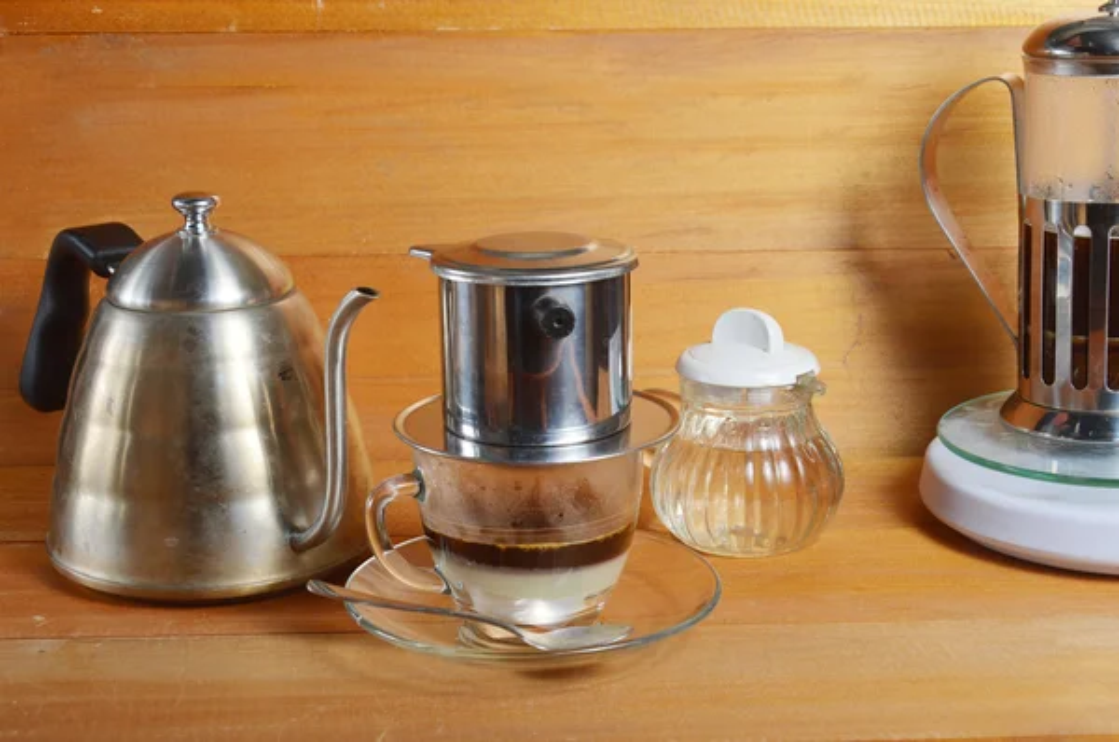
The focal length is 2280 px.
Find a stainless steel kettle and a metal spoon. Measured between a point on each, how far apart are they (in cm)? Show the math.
Stainless steel kettle: pixel (193, 414), depth ≈ 87.3 cm
Metal spoon: pixel (521, 632), depth ≈ 83.1 cm
Difference across the image ≈ 14.9 cm
Depth difference = 87.3 − 83.1 = 4.2 cm
Total distance = √(difference across the image² + depth difference²) = √(14.9² + 4.2²) = 15.5 cm
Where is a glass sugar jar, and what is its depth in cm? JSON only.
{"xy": [746, 446], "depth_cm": 94.4}
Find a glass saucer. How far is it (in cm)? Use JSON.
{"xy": [633, 603], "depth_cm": 89.0}
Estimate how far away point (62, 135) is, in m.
1.02
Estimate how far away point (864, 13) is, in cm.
101.8
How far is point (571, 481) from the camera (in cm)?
84.5
